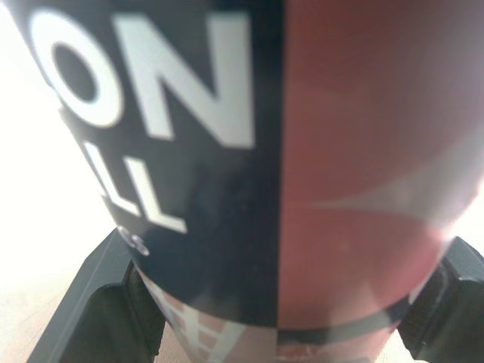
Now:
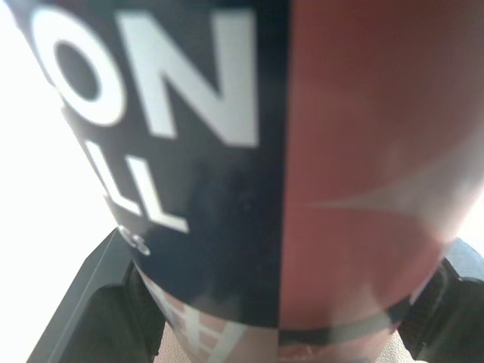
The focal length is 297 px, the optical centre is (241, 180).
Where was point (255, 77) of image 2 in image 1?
moved
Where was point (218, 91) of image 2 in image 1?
moved
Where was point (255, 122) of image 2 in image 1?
moved
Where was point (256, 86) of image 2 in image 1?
moved
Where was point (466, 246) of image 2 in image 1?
on the gripper
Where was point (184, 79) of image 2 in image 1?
moved
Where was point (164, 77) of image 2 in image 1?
moved
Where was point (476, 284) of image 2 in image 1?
on the gripper
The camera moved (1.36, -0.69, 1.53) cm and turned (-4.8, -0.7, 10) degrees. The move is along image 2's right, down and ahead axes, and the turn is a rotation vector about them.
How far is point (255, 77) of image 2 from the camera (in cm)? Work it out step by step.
Same point in image 1: it moved, so can't triangulate
Depth ≈ 3.2 cm
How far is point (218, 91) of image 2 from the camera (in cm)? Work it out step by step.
Same point in image 1: it moved, so can't triangulate
Depth ≈ 3.4 cm
